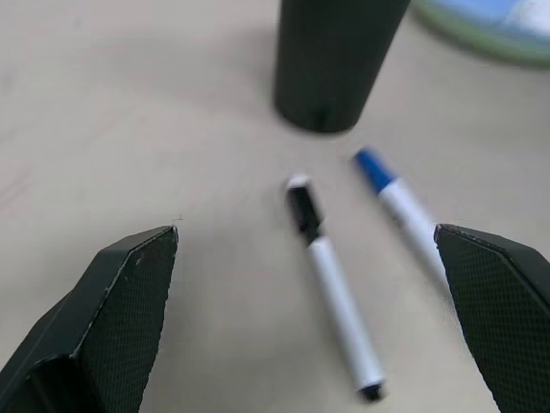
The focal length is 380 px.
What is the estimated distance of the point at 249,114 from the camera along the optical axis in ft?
0.732

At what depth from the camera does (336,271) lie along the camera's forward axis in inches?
6.15

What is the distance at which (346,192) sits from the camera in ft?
0.636

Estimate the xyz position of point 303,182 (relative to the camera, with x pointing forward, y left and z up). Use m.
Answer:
(0.184, -0.014, 0.011)

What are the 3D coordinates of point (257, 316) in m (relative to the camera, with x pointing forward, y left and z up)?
(0.144, 0.007, -0.042)

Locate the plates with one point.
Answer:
(490, 16)

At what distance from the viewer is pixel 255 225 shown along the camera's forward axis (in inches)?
6.81

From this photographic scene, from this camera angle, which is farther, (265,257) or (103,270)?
(265,257)

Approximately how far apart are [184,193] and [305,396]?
0.337 ft

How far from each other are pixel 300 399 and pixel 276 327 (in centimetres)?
2.6

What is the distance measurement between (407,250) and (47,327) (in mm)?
152

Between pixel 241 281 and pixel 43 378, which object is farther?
pixel 241 281

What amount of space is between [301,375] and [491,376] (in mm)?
71

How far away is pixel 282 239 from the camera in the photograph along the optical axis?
0.170 m

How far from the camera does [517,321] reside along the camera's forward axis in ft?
0.224

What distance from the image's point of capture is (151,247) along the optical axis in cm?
8.5

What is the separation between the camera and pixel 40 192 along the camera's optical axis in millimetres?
171

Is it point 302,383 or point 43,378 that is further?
point 302,383
